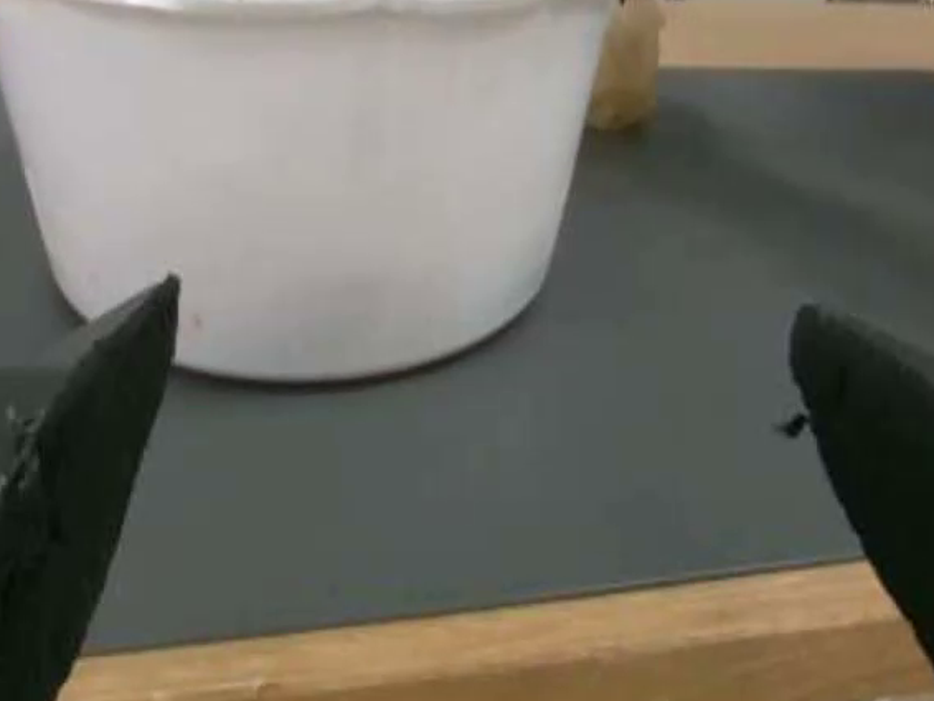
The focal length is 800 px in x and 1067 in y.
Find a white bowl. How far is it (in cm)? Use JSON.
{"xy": [297, 98], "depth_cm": 20.6}
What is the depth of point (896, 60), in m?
0.647
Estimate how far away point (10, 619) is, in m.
0.083
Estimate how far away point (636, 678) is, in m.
0.183
